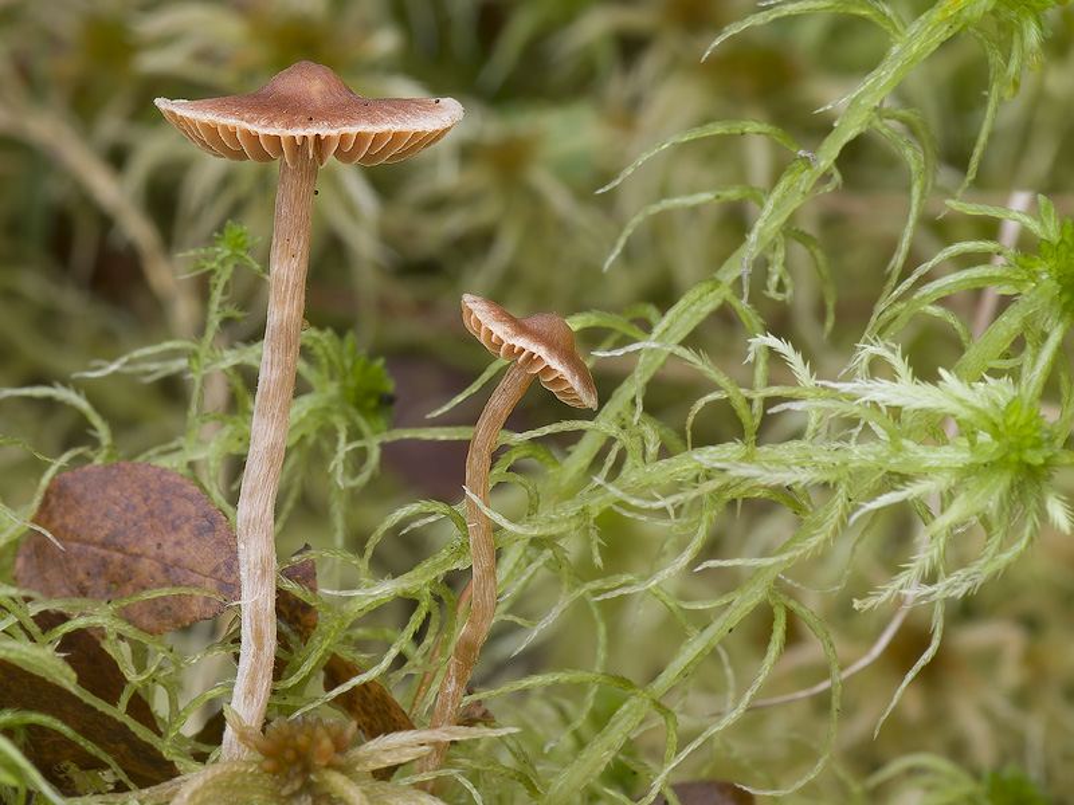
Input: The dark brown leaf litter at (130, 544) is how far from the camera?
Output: 4.9 inches
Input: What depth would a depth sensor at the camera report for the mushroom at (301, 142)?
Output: 4.5 inches
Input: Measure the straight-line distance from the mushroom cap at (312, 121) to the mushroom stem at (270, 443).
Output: 1.0 inches
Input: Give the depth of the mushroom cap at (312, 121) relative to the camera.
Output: 4.3 inches
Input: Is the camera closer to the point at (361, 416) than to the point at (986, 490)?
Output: no
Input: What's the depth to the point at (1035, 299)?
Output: 4.9 inches
